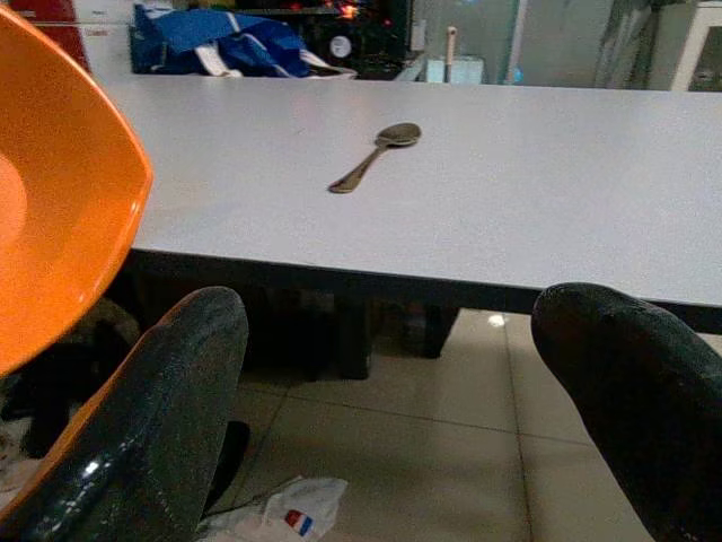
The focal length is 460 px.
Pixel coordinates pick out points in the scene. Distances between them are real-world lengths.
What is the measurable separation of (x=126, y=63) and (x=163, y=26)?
14.4cm

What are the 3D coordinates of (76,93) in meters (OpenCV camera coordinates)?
(-0.156, -0.095, 0.252)

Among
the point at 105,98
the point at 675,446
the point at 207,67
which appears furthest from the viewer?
the point at 207,67

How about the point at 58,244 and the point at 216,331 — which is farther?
the point at 58,244

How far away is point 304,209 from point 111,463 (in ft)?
0.96

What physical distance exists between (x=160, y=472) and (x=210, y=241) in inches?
9.73

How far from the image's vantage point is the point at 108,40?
99.4 centimetres

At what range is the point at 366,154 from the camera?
449mm

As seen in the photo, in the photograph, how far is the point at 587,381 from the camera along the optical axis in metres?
0.09

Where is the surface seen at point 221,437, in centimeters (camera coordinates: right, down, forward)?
(-2.6, 3.2, 8.7)

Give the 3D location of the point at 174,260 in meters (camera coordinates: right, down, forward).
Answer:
(-0.114, -0.004, 0.280)

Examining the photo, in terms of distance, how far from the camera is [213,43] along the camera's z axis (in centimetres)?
97.1

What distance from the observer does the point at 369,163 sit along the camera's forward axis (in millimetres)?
420

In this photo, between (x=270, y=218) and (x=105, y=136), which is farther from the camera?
(x=270, y=218)

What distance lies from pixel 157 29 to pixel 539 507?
120.5cm

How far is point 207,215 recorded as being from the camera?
1.087 ft

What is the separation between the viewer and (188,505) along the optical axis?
71 millimetres

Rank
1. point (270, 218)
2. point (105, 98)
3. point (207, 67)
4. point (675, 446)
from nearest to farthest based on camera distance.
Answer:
point (675, 446)
point (105, 98)
point (270, 218)
point (207, 67)

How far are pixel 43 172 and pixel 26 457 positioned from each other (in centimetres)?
64.1

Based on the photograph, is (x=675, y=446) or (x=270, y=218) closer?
(x=675, y=446)

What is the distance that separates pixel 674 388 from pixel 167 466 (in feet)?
0.23

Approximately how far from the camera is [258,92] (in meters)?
0.77

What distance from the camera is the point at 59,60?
0.24 metres
